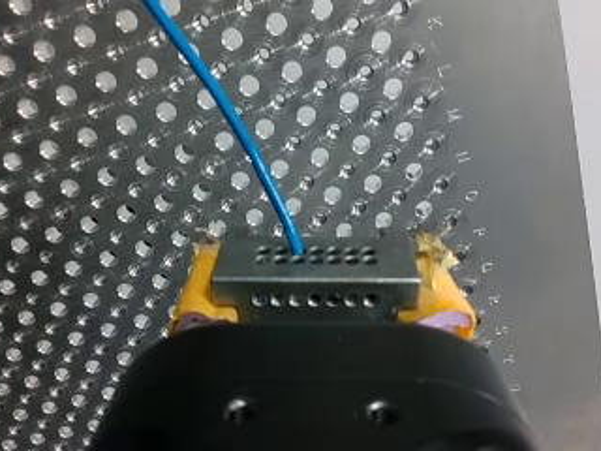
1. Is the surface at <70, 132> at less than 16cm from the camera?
no
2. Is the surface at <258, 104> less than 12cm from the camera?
no
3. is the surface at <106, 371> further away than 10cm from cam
yes
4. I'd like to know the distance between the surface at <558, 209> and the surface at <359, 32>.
About 12.6cm apart.
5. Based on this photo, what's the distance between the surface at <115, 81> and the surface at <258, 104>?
Estimated: 6.4cm.
